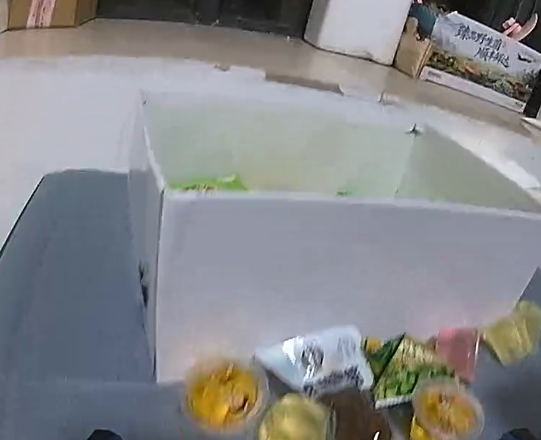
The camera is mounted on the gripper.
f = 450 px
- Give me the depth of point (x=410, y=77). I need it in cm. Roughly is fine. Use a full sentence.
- Relative to the camera, point (x=410, y=77) sits at a depth of 79 cm.
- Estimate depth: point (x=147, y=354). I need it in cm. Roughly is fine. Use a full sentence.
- Measured from the camera, point (x=147, y=354) is 26 cm away.
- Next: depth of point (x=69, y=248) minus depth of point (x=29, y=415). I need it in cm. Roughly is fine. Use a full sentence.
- Subtracting the depth of point (x=29, y=415) from that of point (x=69, y=248) gives 14 cm.
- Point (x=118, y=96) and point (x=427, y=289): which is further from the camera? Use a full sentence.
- For point (x=118, y=96) versus point (x=427, y=289), the deeper object is point (x=118, y=96).
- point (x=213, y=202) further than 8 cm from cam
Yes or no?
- yes
